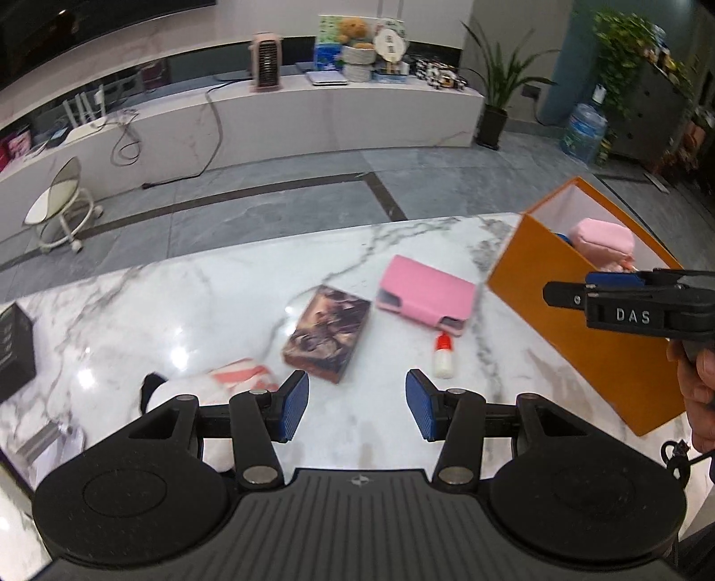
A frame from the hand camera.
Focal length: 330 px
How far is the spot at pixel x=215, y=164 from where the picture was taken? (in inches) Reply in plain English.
Seen from the camera, the spot at pixel x=215, y=164 lies at a depth of 47.0 in.
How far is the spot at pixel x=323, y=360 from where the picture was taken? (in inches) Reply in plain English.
Seen from the camera, the spot at pixel x=323, y=360 lies at a depth of 11.4 in.
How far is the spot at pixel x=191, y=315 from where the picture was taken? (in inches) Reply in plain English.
Seen from the camera, the spot at pixel x=191, y=315 lies at a depth of 13.1 in.
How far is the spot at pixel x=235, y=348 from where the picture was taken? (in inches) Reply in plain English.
Seen from the camera, the spot at pixel x=235, y=348 lies at a depth of 12.4 in.
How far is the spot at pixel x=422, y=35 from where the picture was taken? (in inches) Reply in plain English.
Seen from the camera, the spot at pixel x=422, y=35 lies at a depth of 47.8 in.
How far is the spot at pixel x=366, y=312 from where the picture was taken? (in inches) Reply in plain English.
Seen from the camera, the spot at pixel x=366, y=312 lies at a depth of 12.8 in.
